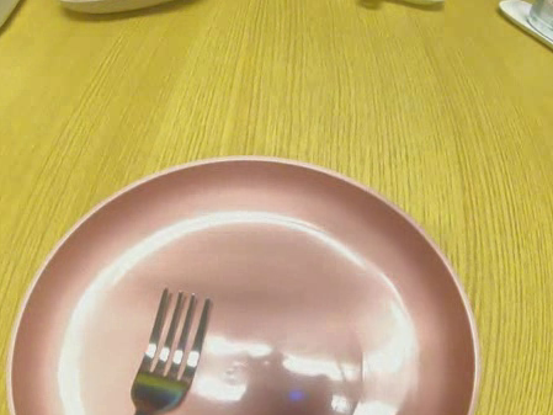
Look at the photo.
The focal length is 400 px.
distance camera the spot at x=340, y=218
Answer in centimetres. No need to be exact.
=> 18 cm
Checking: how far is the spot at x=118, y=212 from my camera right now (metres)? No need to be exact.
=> 0.17 m
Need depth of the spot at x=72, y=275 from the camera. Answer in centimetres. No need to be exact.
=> 16 cm
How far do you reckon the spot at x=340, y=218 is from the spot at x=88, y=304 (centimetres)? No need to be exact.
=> 12 cm
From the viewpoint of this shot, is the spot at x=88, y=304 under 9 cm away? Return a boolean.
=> False
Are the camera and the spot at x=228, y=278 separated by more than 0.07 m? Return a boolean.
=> True
